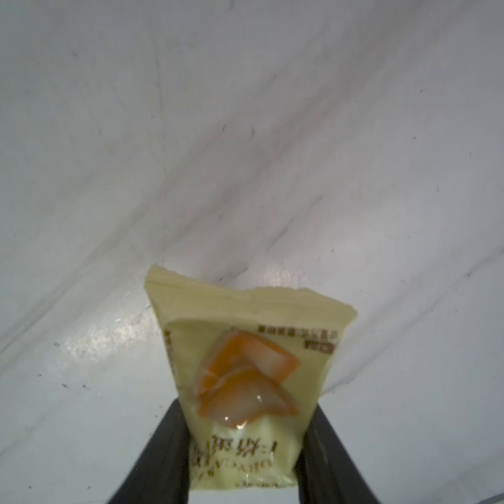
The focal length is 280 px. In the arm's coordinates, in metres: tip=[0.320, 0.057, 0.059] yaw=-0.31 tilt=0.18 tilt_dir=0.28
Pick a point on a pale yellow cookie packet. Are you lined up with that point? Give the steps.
Pale yellow cookie packet: at (240, 427)
Going straight down, the gripper lands at: (249, 414)
Gap right in the picture ≈ -0.006 m
Gap up in the picture ≈ 0.018 m, after correcting for the viewing angle (in raw pixels, the point is below the landing spot)
Picture right, in the arm's axes = (cos(yaw), sin(yaw)) = (cos(-0.31), sin(-0.31)) = (0.952, -0.305)
Picture up, in the arm's axes = (-sin(yaw), cos(yaw)) = (0.305, 0.952)
Move = gap right × picture right + gap up × picture up = -0.006 × (0.952, -0.305) + 0.018 × (0.305, 0.952) = (0.000, 0.019) m
Target = tip + move = (0.320, 0.057) + (0.000, 0.019) = (0.320, 0.076) m
Distance to move = √(0.000² + 0.019²) = 0.019 m
Lined up (within 0.02 m)? 0.019 < 0.02, so yes
